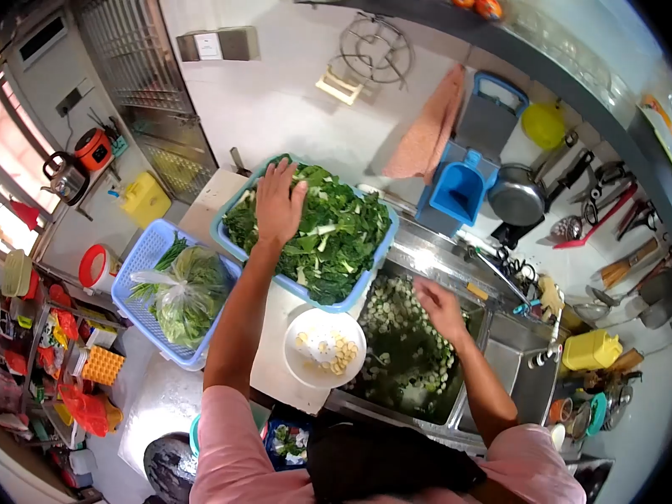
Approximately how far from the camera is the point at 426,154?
49.4 centimetres

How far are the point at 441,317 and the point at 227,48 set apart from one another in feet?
2.533

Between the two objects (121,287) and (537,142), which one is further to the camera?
(121,287)

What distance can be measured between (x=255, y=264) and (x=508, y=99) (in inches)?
22.24

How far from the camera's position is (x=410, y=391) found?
80.6cm

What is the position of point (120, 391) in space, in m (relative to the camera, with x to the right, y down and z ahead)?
(-1.682, 1.111, 1.265)

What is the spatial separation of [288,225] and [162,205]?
5.850ft

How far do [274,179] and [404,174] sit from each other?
0.940 feet

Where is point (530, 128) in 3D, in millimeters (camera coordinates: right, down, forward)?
(378, -236, 347)

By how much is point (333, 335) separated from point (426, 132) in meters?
0.587

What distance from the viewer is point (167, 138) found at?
1228 mm

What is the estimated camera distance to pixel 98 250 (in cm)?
123.8

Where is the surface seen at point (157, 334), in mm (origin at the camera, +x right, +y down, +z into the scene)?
(-530, 248, 610)

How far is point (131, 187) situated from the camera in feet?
4.776

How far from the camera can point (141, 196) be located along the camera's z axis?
4.919 ft

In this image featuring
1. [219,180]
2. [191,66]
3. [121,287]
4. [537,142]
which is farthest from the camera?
[219,180]

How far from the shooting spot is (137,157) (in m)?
1.411

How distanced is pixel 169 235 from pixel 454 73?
951mm

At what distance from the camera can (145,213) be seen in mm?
1526

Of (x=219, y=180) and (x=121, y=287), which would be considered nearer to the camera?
(x=121, y=287)

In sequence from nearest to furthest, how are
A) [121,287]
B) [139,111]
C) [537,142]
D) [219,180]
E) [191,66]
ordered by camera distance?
[537,142] → [191,66] → [121,287] → [219,180] → [139,111]

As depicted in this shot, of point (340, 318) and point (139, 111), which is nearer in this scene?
point (340, 318)

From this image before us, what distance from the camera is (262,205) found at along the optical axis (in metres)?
0.481
